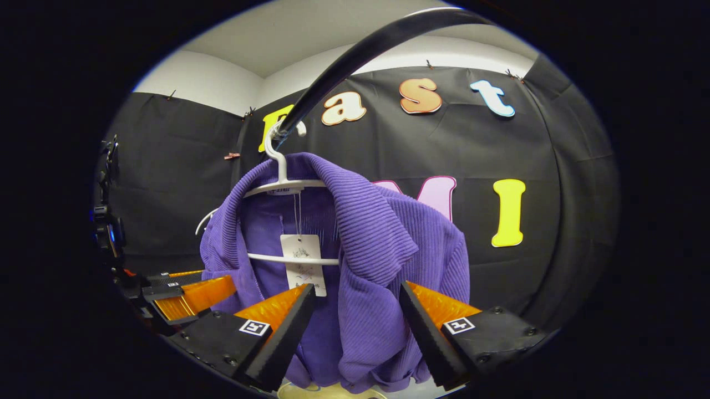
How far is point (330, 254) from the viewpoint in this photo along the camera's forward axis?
184 millimetres

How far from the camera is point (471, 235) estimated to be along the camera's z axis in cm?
52.1

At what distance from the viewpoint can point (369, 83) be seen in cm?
71.6

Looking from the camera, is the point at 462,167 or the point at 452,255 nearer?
the point at 452,255

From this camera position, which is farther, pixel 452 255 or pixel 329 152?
pixel 329 152

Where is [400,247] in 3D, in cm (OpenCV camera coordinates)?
(3.6, 4.0, 13.8)

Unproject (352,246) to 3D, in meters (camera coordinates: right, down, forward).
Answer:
(-0.003, 0.038, 0.136)

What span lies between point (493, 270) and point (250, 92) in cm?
258.4

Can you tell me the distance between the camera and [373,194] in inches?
5.96

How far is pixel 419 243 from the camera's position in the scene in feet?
0.486

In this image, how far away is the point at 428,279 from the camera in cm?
13.8

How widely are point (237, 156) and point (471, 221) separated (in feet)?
4.274

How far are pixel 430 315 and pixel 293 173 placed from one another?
0.640ft

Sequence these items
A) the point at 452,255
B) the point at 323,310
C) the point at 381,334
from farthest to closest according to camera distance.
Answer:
the point at 323,310 > the point at 452,255 > the point at 381,334

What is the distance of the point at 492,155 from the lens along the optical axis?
0.511 meters

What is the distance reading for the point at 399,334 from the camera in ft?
0.348

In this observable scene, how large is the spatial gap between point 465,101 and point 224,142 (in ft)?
4.510
